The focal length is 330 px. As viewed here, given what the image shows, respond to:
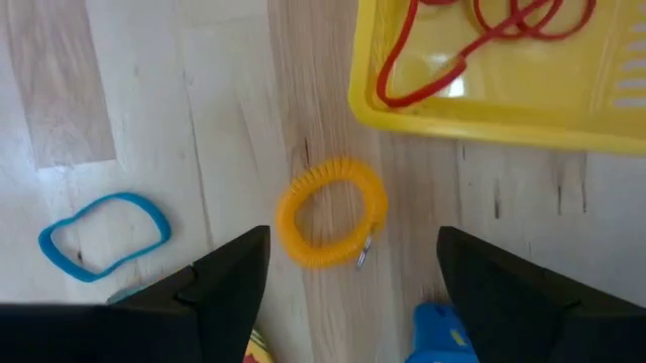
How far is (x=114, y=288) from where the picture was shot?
7.01 inches

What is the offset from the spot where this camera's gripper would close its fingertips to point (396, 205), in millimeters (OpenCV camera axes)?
(24, -8, 45)

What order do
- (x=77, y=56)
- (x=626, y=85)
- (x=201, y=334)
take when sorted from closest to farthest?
1. (x=201, y=334)
2. (x=626, y=85)
3. (x=77, y=56)

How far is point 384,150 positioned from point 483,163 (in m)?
0.045

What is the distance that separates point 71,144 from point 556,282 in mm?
210

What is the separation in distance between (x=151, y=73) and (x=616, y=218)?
224 mm

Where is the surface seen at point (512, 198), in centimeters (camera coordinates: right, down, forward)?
(8.6, 0.7, 14.8)

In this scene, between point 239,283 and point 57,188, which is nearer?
point 239,283

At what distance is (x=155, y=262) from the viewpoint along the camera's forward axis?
173 mm

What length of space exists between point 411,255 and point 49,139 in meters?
0.194

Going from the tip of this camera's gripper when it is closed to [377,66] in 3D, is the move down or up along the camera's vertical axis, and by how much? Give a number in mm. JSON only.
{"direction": "up", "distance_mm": 55}

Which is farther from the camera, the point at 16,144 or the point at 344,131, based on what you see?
the point at 16,144

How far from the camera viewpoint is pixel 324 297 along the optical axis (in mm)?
165

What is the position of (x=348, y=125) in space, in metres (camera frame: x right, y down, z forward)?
(0.012, -0.026, 0.151)

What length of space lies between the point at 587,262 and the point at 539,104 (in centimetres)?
7.6

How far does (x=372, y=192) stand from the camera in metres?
0.150

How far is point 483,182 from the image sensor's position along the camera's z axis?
0.148 m

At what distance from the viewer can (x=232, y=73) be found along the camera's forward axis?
0.154 m

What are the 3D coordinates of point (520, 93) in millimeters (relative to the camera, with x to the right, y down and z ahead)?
(84, -38, 138)

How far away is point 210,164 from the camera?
16.2 centimetres

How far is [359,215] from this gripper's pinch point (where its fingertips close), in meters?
0.048

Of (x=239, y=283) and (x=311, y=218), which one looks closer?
(x=239, y=283)

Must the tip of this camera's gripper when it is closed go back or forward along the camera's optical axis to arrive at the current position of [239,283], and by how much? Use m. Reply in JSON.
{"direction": "back", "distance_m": 0.031}

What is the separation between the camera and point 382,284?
0.527 feet

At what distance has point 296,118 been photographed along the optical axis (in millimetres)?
154

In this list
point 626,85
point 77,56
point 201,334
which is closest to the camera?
point 201,334

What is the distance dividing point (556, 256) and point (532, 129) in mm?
92
